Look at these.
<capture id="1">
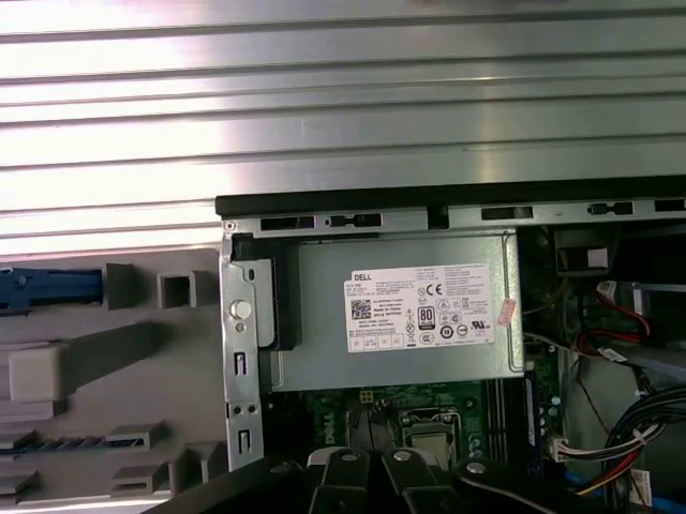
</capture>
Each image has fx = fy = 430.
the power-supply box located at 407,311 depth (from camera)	22.3 cm
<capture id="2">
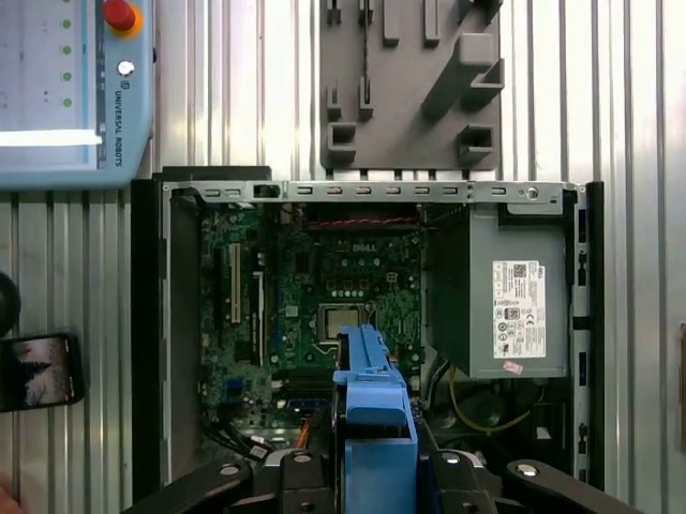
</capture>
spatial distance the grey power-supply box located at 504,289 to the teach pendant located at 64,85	48.4 cm
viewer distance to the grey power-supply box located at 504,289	33.6 cm
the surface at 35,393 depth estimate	46.3 cm
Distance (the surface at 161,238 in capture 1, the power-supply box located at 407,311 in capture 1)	25.5 cm
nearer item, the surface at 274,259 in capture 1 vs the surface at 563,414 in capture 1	the surface at 274,259 in capture 1
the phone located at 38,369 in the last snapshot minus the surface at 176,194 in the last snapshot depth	13.3 cm
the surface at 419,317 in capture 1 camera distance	22.3 cm
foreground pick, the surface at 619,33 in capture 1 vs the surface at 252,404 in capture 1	the surface at 252,404 in capture 1
